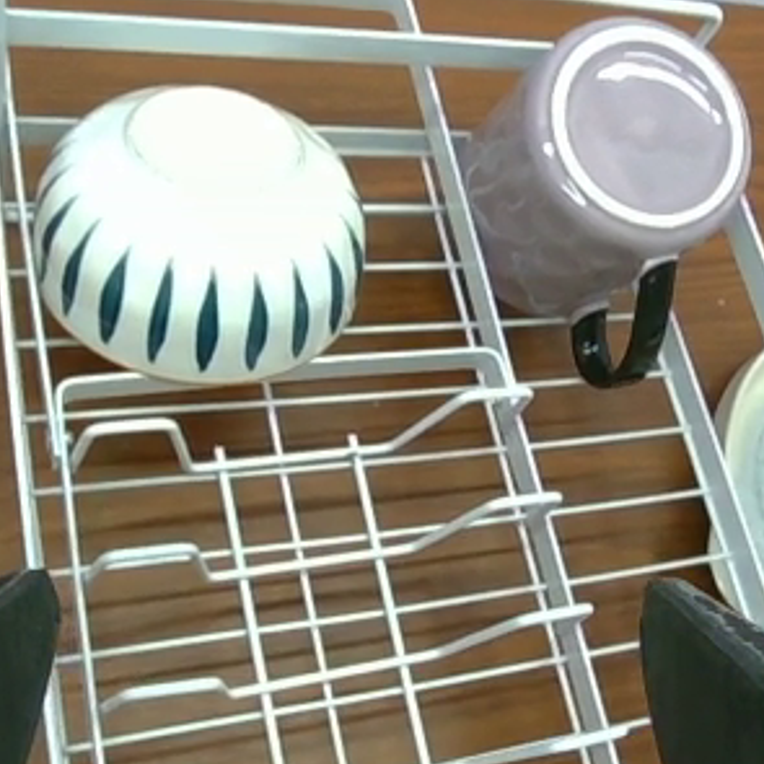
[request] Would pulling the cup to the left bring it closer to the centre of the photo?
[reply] Yes.
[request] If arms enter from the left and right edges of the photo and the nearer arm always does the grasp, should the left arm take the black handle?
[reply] No.
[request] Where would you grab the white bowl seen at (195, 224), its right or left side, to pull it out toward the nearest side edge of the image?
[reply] Left.
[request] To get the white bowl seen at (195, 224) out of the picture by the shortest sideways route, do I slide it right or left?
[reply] Left.
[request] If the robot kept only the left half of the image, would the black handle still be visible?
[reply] No.
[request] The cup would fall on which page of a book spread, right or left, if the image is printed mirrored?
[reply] Left.
